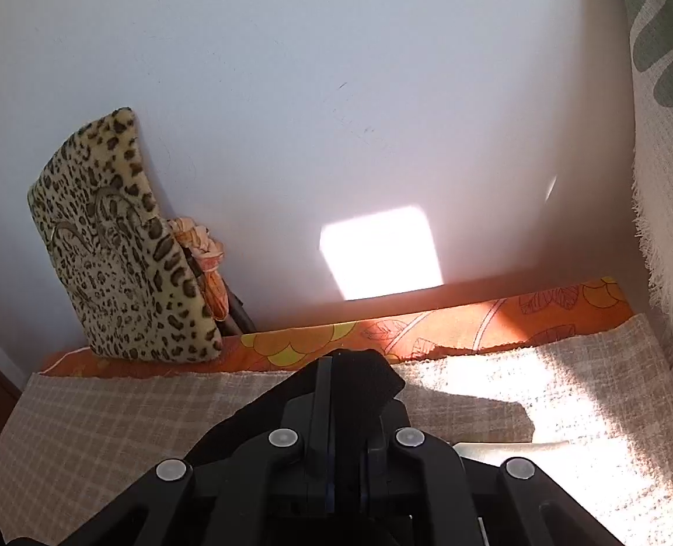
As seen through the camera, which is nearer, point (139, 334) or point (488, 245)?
point (488, 245)

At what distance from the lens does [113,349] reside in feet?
1.749

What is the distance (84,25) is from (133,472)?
574 millimetres

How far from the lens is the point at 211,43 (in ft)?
1.046

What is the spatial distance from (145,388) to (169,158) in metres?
0.325

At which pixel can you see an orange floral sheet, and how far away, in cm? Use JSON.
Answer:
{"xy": [450, 323], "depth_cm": 36.9}

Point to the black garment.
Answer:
(363, 375)

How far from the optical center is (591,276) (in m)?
0.414

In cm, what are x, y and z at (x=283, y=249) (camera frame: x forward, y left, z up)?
(49.4, 7.3, 3.2)

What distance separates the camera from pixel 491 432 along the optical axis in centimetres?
25.3

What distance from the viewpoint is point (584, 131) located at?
0.996ft

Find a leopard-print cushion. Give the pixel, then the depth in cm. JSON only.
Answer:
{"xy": [123, 247], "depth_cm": 43.4}

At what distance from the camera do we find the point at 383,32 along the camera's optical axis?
292mm

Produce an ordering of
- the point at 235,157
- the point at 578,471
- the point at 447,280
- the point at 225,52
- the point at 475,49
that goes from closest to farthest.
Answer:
the point at 578,471 < the point at 475,49 < the point at 225,52 < the point at 235,157 < the point at 447,280

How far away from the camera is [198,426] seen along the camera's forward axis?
0.362 meters

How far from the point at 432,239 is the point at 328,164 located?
159 millimetres

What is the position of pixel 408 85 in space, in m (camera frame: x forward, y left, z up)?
(0.325, -0.072, 0.190)

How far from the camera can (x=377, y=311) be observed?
54.0 cm

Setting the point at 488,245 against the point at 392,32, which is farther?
the point at 488,245

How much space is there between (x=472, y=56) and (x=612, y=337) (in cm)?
30.0
